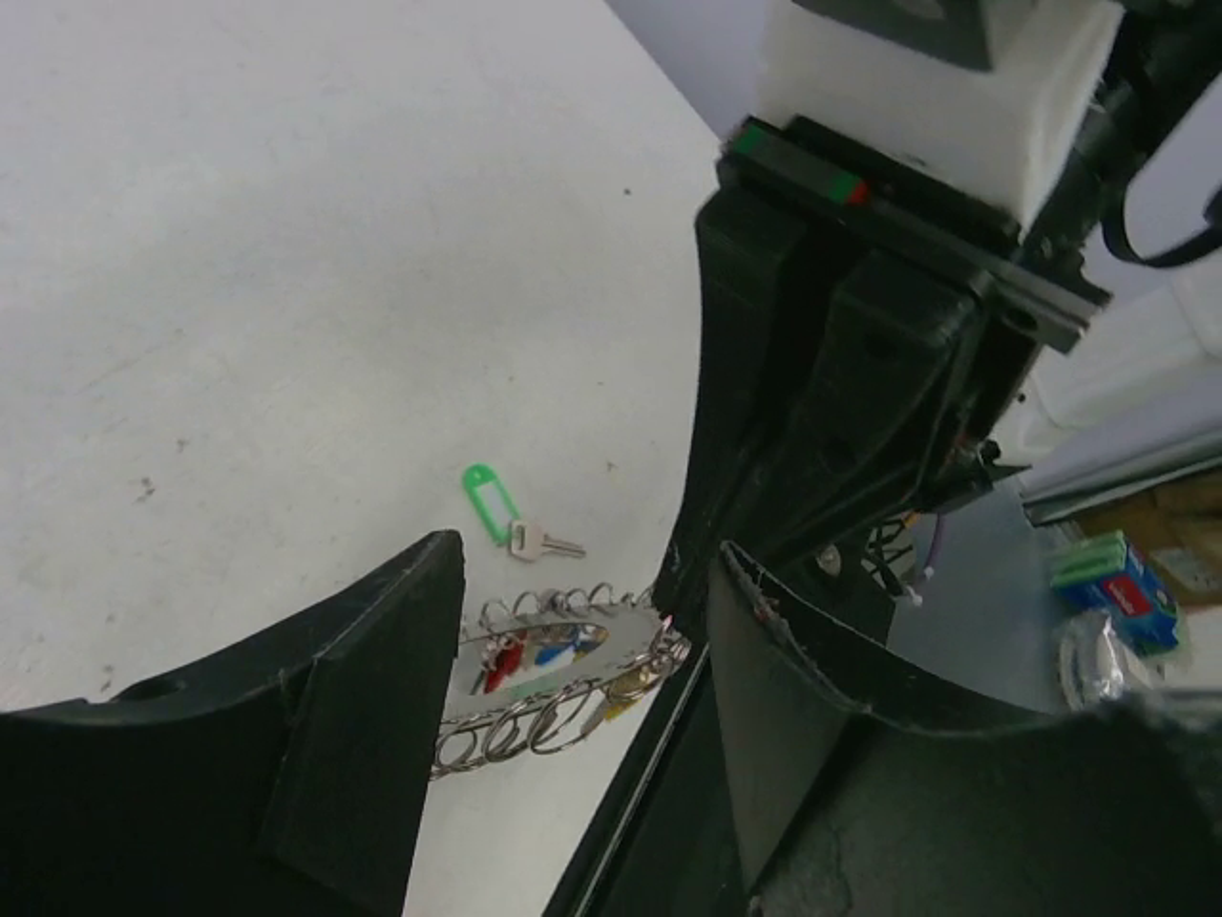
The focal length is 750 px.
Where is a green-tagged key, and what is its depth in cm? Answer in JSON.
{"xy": [489, 497], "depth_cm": 42.5}
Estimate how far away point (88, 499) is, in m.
0.31
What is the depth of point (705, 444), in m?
0.18
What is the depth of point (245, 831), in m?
0.06
